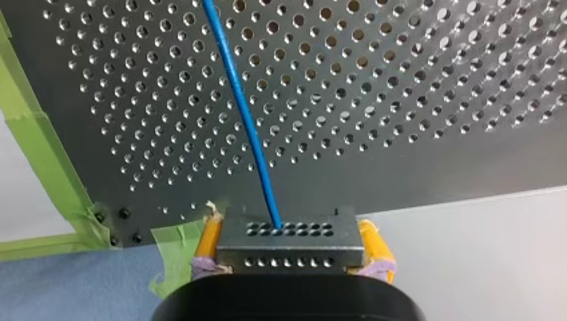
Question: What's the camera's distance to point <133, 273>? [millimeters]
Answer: That's 436 millimeters.

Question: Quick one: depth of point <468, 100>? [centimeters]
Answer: It's about 30.1 centimeters away.

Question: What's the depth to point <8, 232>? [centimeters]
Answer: It's 42.5 centimeters away.

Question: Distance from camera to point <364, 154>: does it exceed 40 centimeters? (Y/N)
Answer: N

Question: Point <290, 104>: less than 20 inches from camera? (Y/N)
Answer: Y

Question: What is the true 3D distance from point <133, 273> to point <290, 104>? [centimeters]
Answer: It's about 26.1 centimeters.

